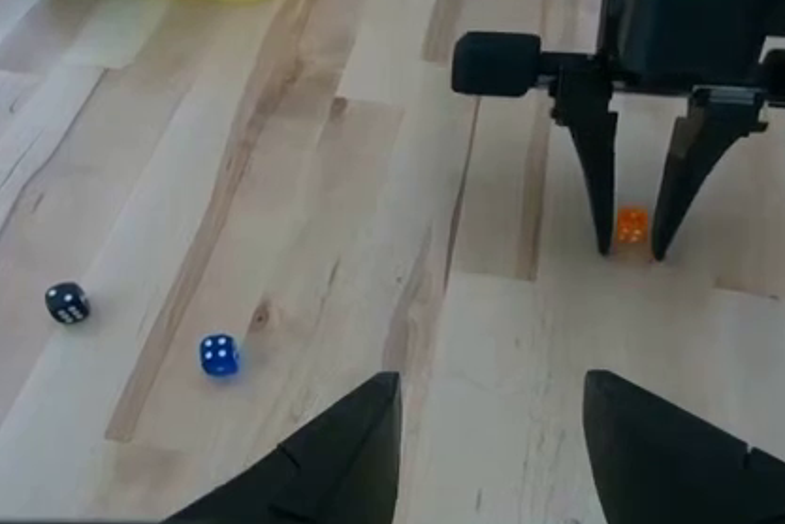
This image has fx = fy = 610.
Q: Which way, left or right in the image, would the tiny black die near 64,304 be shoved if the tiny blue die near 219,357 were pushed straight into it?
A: left
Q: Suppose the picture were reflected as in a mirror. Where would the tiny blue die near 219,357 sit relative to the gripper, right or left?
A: right
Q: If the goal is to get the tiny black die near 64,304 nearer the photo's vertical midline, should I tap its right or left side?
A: left
